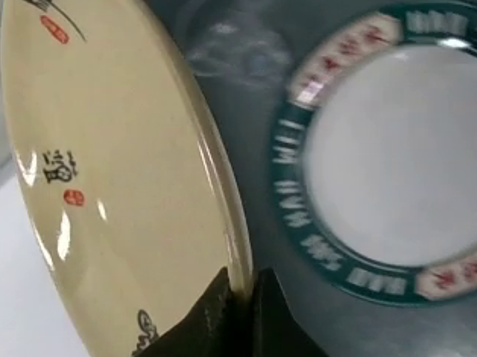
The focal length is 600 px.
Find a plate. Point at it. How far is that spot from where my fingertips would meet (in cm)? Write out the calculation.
Where the fingertips would meet: pixel (248, 282), depth ≈ 14.9 cm
Plate: pixel (418, 163), depth ≈ 39.0 cm
Forward = object depth − fingertip depth = 39.0 − 14.9 = 24.1 cm
Right of the fingertips ≈ 10.2 cm
Down from the fingertips ≈ -4.7 cm
Distance = √(forward² + right² + down²) = √(24.1² + 10.2² + (-4.7)²) = 26.6 cm
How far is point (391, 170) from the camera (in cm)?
39.8
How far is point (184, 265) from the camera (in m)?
0.184
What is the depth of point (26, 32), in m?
0.202
